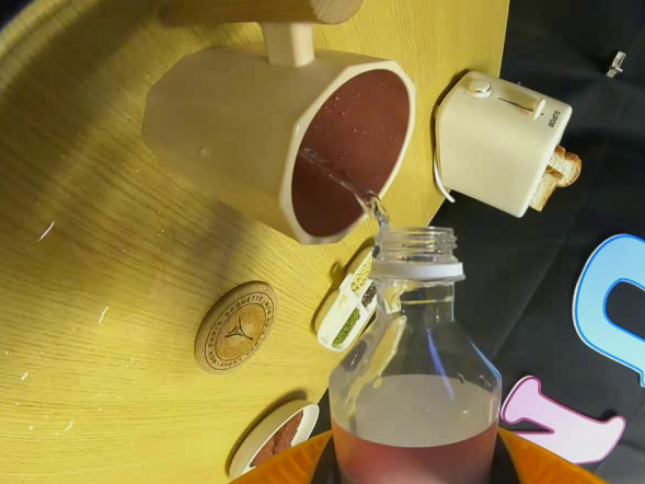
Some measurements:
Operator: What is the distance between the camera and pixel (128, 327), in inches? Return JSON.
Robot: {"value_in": 7.2}
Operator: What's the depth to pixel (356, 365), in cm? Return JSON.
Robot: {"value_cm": 10.6}
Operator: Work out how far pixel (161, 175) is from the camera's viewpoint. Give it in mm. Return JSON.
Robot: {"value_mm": 168}
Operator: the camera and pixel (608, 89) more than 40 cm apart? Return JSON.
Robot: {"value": true}
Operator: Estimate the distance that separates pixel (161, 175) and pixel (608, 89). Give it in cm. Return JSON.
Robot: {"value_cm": 102.7}
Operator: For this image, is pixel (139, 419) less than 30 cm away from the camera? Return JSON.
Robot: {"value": true}
